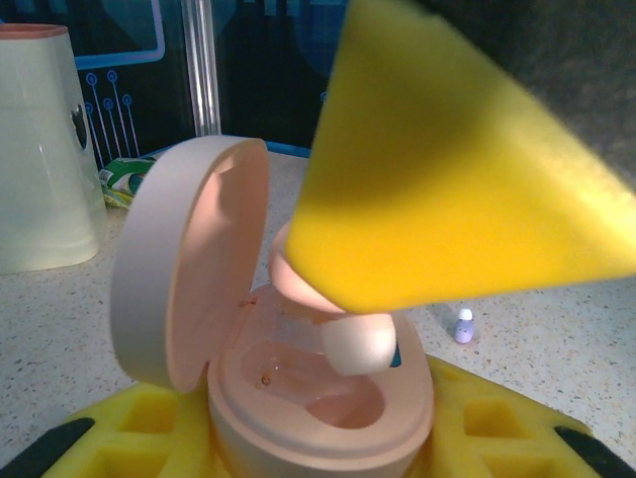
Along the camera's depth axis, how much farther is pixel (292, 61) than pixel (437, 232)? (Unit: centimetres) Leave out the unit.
65.0
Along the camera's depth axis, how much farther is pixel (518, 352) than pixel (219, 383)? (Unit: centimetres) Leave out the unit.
23.8
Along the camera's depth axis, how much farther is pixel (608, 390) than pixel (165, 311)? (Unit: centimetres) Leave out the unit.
22.5
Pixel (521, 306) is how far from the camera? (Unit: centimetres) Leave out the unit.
34.8
